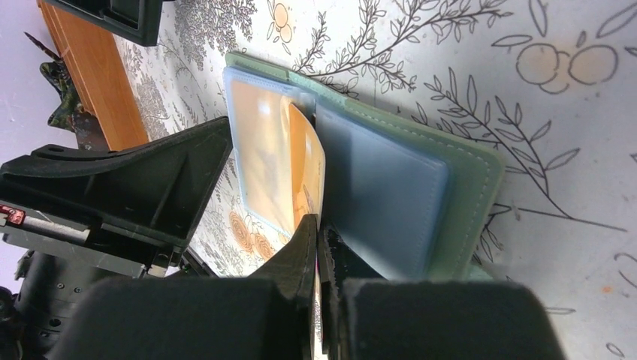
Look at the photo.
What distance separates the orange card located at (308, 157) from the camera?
0.145 m
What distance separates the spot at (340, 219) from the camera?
0.142 m
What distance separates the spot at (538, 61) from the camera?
0.075 m
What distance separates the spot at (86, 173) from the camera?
0.174 m
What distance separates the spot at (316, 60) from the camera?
0.134 m
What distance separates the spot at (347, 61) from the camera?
0.121 m
